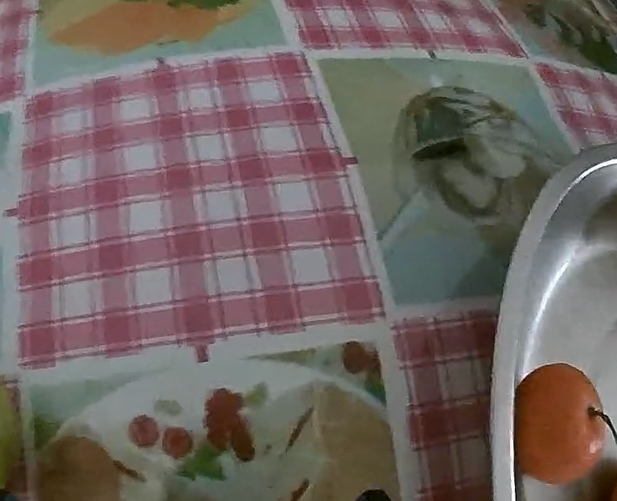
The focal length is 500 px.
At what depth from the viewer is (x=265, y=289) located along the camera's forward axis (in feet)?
0.531

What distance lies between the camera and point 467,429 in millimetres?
152

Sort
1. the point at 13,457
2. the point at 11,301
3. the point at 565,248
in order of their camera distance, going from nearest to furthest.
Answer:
the point at 13,457, the point at 11,301, the point at 565,248

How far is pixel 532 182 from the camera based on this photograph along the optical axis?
0.658 feet

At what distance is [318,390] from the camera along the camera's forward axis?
0.493ft

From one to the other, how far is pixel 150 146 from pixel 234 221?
0.046 m

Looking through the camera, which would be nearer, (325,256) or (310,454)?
(310,454)

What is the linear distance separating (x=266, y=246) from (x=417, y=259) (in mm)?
54

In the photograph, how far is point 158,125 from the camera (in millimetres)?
186

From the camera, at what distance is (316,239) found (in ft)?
0.566

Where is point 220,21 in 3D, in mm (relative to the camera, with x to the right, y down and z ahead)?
(-35, -111, 216)

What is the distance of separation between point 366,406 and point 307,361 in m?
0.024

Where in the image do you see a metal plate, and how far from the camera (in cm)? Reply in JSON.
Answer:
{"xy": [579, 199], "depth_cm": 16.9}

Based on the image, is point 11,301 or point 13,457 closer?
point 13,457

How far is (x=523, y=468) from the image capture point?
132 millimetres

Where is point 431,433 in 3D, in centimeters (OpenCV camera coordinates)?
(4.2, 5.6, 15.0)

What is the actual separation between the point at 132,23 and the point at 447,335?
193 millimetres

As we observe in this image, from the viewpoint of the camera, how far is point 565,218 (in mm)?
166
